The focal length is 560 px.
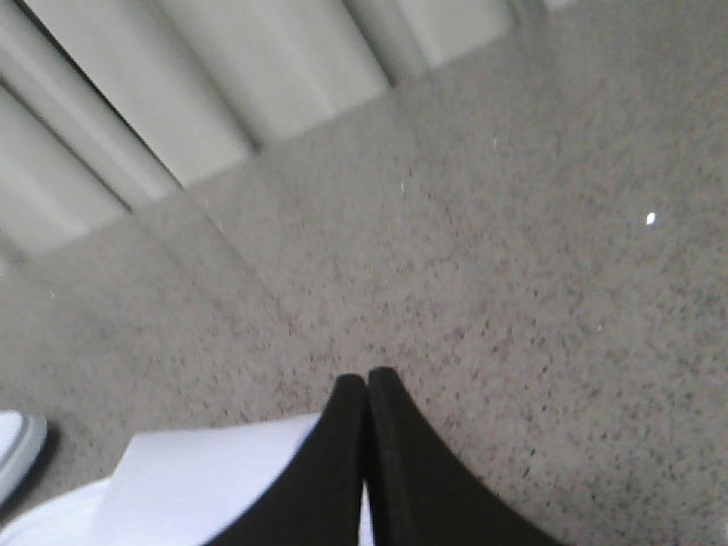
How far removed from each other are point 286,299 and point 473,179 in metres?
0.149

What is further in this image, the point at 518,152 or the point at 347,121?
the point at 347,121

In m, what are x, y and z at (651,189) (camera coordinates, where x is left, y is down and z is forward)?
(-0.145, -0.037, 0.287)

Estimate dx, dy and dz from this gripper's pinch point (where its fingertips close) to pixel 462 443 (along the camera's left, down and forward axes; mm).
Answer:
(-39, 44, 116)

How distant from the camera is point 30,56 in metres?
0.547

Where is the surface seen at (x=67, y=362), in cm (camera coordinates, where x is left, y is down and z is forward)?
(24.0, 8.1, 44.9)

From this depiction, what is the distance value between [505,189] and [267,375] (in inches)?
7.19

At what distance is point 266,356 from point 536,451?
175mm

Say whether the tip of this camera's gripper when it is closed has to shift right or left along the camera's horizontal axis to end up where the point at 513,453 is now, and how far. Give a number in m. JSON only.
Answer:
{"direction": "right", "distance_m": 0.056}

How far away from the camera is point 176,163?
2.032ft

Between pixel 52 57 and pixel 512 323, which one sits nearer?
pixel 512 323

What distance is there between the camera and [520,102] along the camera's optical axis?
1.368 ft

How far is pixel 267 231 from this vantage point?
45.7cm

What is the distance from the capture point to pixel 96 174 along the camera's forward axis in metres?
0.641

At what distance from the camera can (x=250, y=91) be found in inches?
23.23

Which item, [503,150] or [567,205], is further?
[503,150]

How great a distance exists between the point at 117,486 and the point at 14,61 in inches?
19.88

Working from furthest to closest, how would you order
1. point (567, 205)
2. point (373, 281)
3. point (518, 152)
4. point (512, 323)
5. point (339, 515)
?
1. point (518, 152)
2. point (373, 281)
3. point (567, 205)
4. point (512, 323)
5. point (339, 515)

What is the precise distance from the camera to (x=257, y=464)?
8.53 inches

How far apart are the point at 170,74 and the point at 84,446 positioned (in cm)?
36.8

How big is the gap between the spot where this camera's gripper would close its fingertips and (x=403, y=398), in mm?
21

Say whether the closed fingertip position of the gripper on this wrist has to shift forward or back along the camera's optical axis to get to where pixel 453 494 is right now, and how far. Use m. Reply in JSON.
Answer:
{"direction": "back", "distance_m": 0.047}

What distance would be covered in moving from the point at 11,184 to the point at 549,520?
0.672m

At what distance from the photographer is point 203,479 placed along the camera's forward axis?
21.7 centimetres

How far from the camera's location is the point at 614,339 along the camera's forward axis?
9.27 inches

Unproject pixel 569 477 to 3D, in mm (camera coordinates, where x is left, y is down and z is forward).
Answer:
(-73, 78, 203)

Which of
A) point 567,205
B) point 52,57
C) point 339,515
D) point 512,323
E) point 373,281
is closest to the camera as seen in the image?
point 339,515
